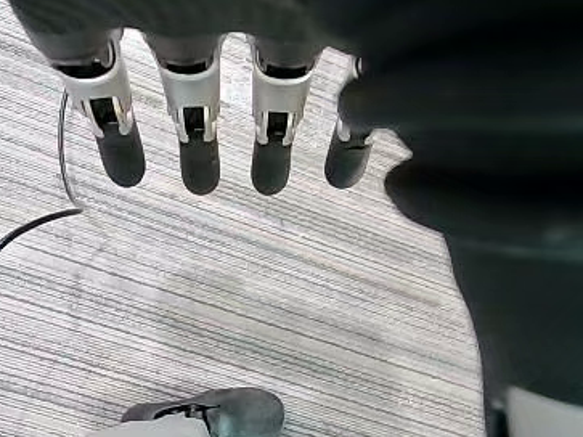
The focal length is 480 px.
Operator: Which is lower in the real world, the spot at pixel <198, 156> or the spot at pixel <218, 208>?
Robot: spot at pixel <218, 208>
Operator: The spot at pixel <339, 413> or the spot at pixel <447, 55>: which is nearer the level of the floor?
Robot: spot at pixel <339, 413>
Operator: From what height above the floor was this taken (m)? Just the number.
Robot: 0.564
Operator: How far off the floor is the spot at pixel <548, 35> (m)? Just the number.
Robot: 0.530
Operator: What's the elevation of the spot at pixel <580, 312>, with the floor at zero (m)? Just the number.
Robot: 0.523
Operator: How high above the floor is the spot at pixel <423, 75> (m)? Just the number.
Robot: 0.519
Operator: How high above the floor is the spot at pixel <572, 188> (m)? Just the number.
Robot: 0.526
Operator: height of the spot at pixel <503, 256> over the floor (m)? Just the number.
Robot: 0.520
